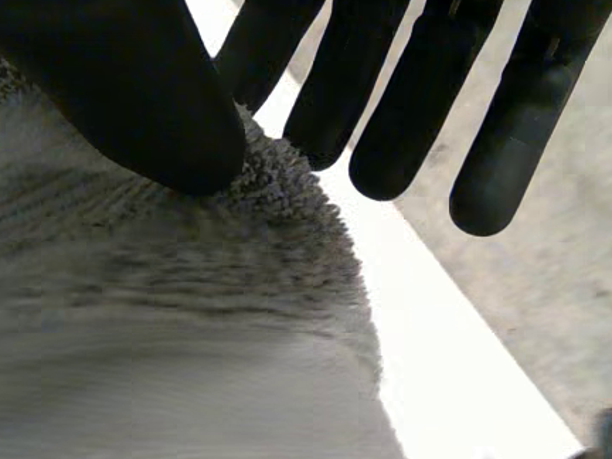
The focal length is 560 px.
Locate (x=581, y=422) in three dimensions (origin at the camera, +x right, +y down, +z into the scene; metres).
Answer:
(0.271, 0.190, 0.549)

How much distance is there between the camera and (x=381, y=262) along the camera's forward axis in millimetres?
502

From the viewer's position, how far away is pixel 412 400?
0.389 meters

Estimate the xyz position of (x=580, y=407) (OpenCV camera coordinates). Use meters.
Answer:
(0.269, 0.174, 0.547)

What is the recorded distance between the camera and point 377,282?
47.0 centimetres

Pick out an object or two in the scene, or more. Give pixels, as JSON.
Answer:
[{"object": "towel", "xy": [71, 347]}]

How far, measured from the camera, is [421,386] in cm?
40.9

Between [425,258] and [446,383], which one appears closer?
[446,383]

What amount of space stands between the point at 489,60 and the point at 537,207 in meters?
0.146

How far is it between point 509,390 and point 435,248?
0.506ft

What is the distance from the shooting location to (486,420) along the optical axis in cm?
44.3

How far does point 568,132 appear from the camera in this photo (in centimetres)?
49.9

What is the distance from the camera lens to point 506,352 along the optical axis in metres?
0.565

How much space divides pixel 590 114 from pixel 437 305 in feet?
0.716

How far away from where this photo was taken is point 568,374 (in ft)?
1.794

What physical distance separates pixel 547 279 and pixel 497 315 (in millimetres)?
62
